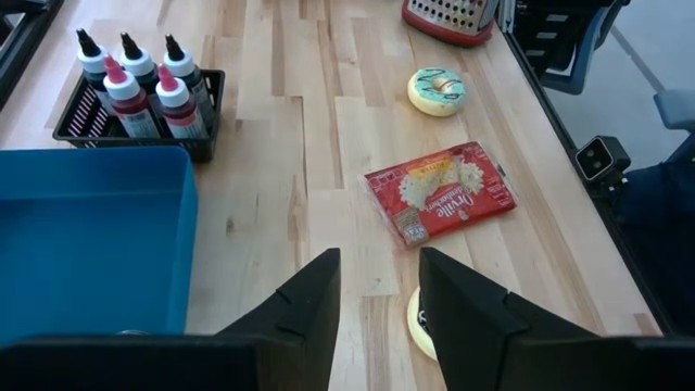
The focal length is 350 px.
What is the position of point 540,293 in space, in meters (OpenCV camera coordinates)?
(0.202, 0.101, 0.372)

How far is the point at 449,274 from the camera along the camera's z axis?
0.085 metres

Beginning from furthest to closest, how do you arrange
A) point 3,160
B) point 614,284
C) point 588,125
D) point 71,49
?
point 588,125 > point 71,49 > point 614,284 > point 3,160

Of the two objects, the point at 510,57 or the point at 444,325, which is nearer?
the point at 444,325

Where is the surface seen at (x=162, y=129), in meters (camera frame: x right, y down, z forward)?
(-0.210, -0.077, 0.391)

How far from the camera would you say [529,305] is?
68 mm

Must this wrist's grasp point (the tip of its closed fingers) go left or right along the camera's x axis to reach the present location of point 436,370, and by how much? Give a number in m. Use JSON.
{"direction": "right", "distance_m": 0.069}

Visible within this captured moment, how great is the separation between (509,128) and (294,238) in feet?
1.125

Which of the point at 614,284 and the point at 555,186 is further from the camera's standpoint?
the point at 555,186

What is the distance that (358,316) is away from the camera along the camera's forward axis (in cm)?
34.0

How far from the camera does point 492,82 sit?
1.810 ft

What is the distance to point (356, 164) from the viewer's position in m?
0.436

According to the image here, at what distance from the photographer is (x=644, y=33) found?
225.8 cm

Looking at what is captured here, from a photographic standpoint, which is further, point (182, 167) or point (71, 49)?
point (71, 49)

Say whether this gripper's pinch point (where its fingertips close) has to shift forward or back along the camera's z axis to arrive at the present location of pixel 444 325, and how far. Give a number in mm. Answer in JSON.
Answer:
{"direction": "back", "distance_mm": 25}

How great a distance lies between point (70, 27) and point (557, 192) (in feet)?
2.366

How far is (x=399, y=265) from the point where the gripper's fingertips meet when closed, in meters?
0.271

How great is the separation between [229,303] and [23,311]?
0.178 meters

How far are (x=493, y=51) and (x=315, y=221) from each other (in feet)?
1.467

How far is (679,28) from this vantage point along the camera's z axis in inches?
83.60

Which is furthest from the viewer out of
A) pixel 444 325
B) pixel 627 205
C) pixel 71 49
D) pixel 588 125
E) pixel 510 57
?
pixel 588 125

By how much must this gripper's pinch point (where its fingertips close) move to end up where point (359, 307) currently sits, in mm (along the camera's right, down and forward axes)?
(-1, 88, 235)

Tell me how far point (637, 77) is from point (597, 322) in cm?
243.8

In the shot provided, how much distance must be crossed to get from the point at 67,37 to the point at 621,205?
78.5 cm

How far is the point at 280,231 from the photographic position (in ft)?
1.239

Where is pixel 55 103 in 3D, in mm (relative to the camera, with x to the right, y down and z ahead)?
(-369, -119, 436)

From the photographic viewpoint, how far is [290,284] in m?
0.078
